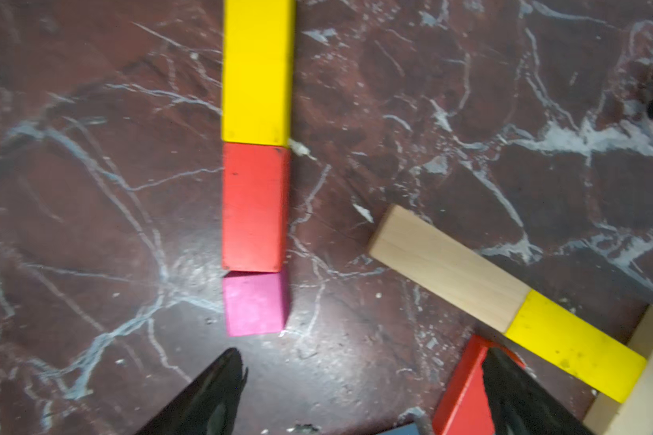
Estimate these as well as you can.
(1) Am I, at my fingertips, closer than 0.06m to the yellow bar at column 545, row 329?
Solution: no
(2) In which lateral direction, left or right, does the magenta cube at column 255, row 293 sit relative to the gripper?
Solution: left
(3) whats the distance to the small painted red block at column 255, row 174 from the gripper fingers
(in m) No need to be exact.
Solution: 0.09m
(4) How far in front of the tool tip does the magenta cube at column 255, row 293 sit along the gripper's pointing direction, ignoring sideways offset? (in m) No need to be exact.
Solution: 0.04m
